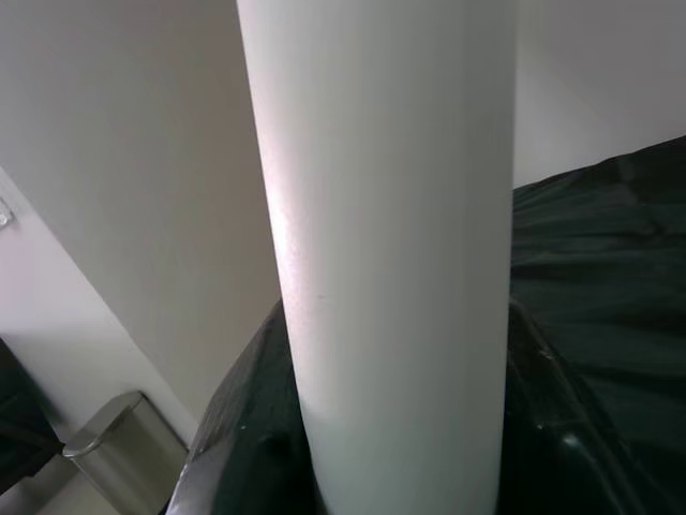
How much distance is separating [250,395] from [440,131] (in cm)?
4.3

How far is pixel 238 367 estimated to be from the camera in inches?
2.70

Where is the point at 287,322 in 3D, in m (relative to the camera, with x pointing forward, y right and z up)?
(0.061, -0.008, -0.009)

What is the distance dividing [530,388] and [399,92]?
1.71 inches

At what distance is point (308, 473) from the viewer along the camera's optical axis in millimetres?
61

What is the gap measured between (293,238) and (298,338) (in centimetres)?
1.3

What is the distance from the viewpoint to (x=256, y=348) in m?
0.070

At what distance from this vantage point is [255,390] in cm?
6.2

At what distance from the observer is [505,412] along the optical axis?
6.1 cm

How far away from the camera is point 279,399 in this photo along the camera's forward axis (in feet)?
0.199

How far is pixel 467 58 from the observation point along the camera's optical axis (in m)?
0.052

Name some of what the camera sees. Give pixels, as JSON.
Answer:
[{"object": "metal bin", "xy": [119, 439]}, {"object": "leg", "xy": [398, 268]}]

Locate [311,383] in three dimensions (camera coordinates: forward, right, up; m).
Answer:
(0.058, -0.005, -0.017)

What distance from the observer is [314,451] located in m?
0.060
